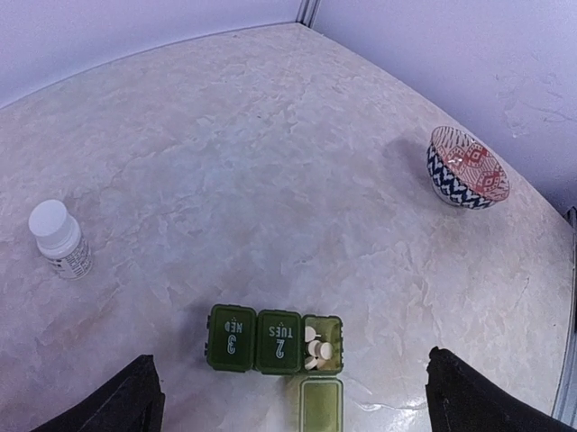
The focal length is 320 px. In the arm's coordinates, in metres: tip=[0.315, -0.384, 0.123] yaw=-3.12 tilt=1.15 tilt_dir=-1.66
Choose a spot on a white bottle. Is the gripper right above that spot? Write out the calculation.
White bottle: pixel (60, 242)
Spot straight below the gripper: (250, 403)
Gap right in the image ≈ -0.133 m
Gap up in the image ≈ 0.072 m
Image right, in the arm's axes = (cos(yaw), sin(yaw)) = (cos(-3.12), sin(-3.12)) = (-1.000, -0.022)
Image up, in the arm's axes = (-sin(yaw), cos(yaw)) = (0.022, -1.000)
Move = gap right × image right + gap up × image up = -0.133 × (-1.000, -0.022) + 0.072 × (0.022, -1.000) = (0.135, -0.069) m
Target = tip + move = (0.315, -0.384) + (0.135, -0.069) = (0.450, -0.453) m
Length of the move = √(0.135² + (-0.069)²) = 0.152 m
Lined up (within 0.02 m)? 0.152 ≥ 0.02, so no
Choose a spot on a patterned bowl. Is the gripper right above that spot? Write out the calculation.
Patterned bowl: pixel (475, 173)
Spot straight below the gripper: (250, 403)
Gap right in the image ≈ 0.270 m
Gap up in the image ≈ 0.251 m
Image right, in the arm's axes = (cos(yaw), sin(yaw)) = (cos(-3.12), sin(-3.12)) = (-1.000, -0.022)
Image up, in the arm's axes = (-sin(yaw), cos(yaw)) = (0.022, -1.000)
Move = gap right × image right + gap up × image up = 0.270 × (-1.000, -0.022) + 0.251 × (0.022, -1.000) = (-0.264, -0.257) m
Target = tip + move = (0.315, -0.384) + (-0.264, -0.257) = (0.051, -0.641) m
Length of the move = √((-0.264)² + (-0.257)²) = 0.368 m
Lined up (within 0.02 m)? 0.368 ≥ 0.02, so no
